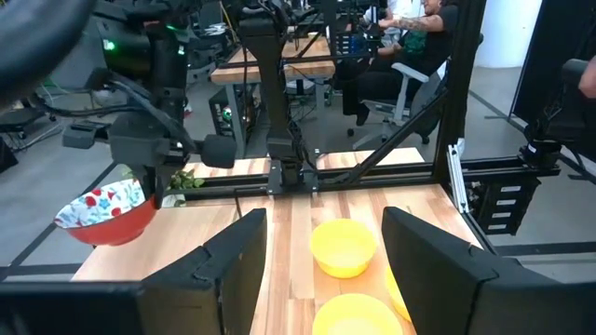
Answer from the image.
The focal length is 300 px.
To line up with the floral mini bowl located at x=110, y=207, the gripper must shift left.
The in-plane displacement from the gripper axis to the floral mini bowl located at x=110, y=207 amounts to 27.9 cm left and 13.8 cm down.
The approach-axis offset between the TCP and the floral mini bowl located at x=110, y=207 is 28.1 cm.
